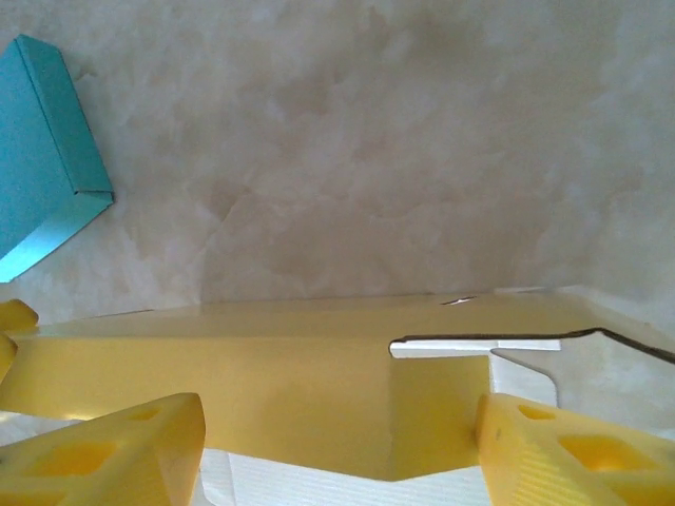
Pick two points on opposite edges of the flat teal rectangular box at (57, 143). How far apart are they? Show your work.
Physical size ≈ 16.3 cm
Opposite edges: (57, 49), (57, 248)
Apparent size = 248 - 49 = 199 px
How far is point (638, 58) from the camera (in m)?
0.166
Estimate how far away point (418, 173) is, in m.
0.213
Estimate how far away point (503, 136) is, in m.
0.193
